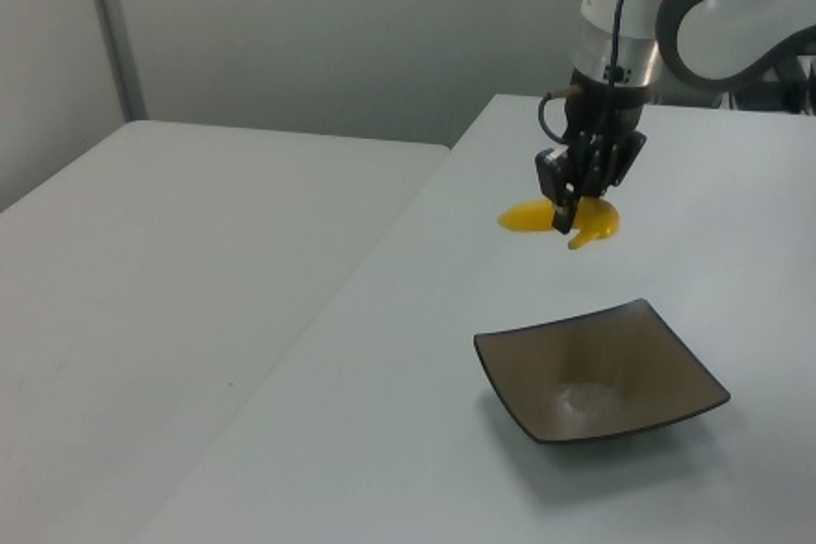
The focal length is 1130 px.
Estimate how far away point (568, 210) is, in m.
1.170
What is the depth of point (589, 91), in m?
1.065
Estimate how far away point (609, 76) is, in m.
1.040
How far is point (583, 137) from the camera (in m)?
1.101
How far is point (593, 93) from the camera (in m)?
1.063
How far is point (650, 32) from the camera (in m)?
1.011
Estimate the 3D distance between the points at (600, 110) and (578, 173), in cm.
9.2
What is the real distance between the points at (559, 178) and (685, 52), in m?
0.225
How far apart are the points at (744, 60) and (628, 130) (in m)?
0.197
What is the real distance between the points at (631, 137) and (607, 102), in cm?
10.9
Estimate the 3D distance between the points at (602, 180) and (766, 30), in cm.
29.7
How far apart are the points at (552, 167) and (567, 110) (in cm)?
5.7
